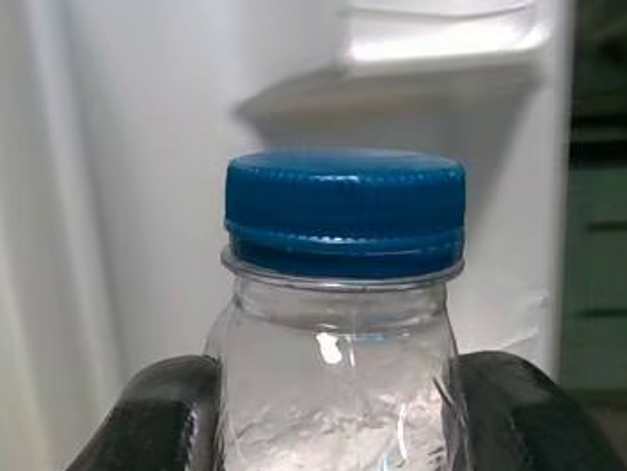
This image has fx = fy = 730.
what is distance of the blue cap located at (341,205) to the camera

The depth of the blue cap located at (341,205) is 0.075 metres.

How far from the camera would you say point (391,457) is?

The distance between the lens and point (391,457) is 0.082 metres.

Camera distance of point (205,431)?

The distance from the camera to point (205,431) comes out to 0.078 metres.

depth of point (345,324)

The range from the camera to point (345,324) is 0.083 metres.

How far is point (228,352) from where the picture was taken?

From where the picture was taken, point (228,352) is about 0.090 metres away.

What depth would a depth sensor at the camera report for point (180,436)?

From the lens, point (180,436) is about 0.073 metres away.

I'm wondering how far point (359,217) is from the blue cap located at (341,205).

Measured in 3D, the distance from the blue cap located at (341,205) to point (359,217) is 0.002 metres.

